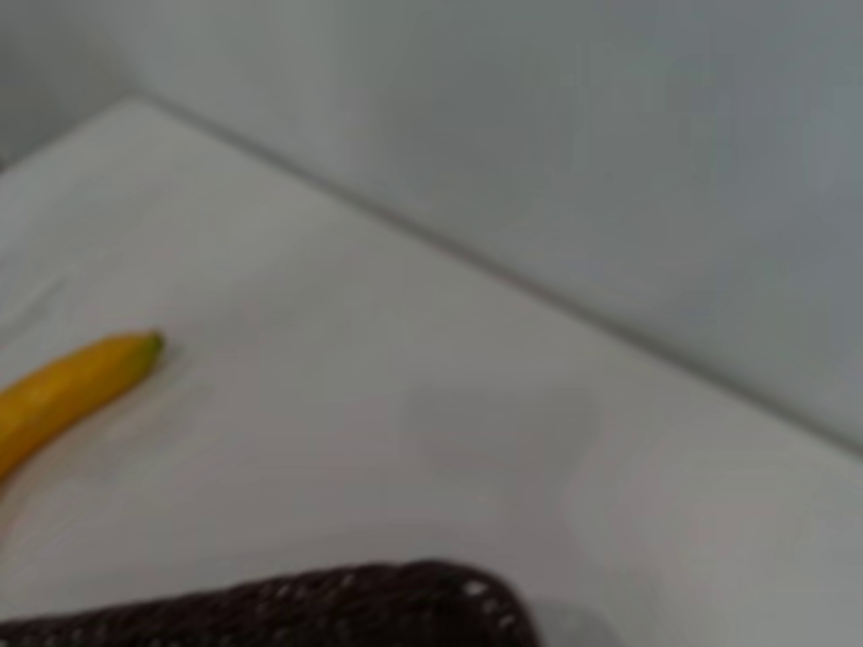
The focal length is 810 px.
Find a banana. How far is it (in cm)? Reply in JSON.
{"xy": [68, 391], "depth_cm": 47.5}
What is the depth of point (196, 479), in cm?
45.0
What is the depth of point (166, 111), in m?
0.72
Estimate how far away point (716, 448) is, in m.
0.41
